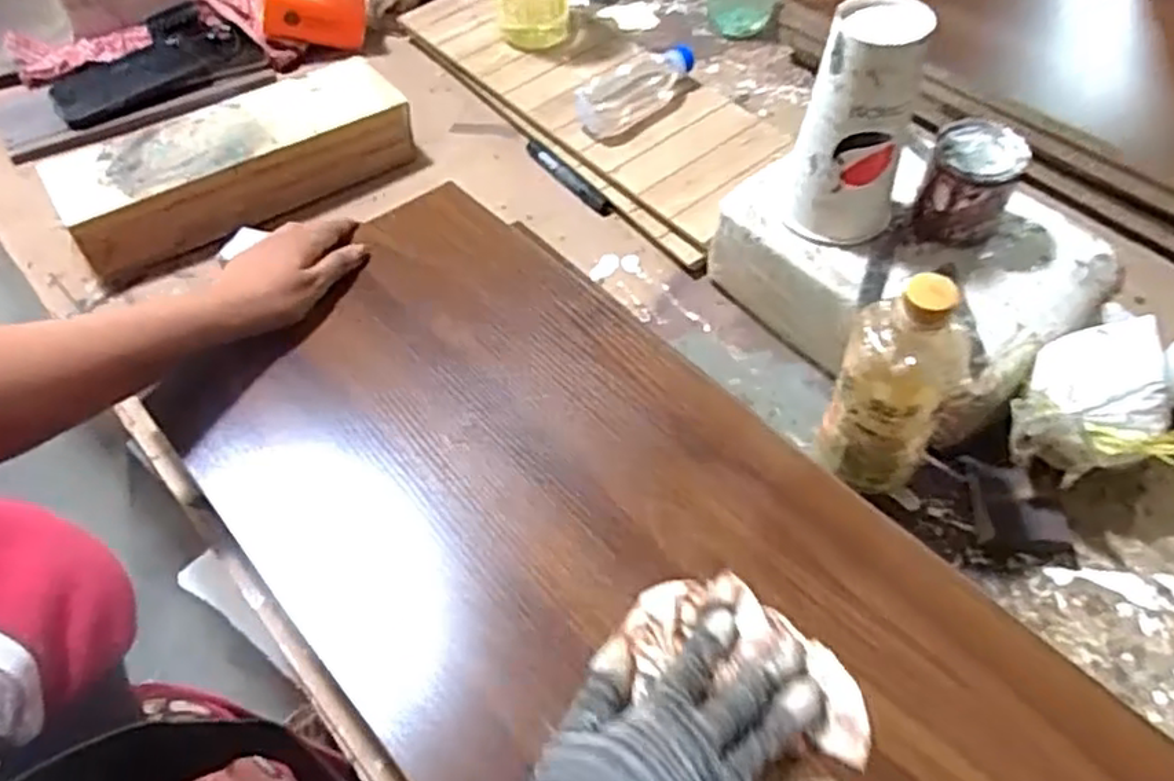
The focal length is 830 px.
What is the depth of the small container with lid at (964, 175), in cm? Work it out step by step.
Opposite edges: (992, 121), (951, 245)
True size across the line of sight ~ 9.9 cm
Apparent size = sqrt((992 - 951)**2 + (245 - 121)**2) = 131 px
Depth = focal length * true size / apparent size = 830 * 9.9 / 131 = 62.7 cm
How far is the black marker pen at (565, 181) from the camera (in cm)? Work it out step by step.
Opposite edges: (526, 141), (611, 214)
True size across the line of sight ~ 11.7 cm
Apparent size = sqrt((611 - 526)**2 + (214 - 141)**2) = 112 px
Depth = focal length * true size / apparent size = 830 * 11.7 / 112 = 86.7 cm
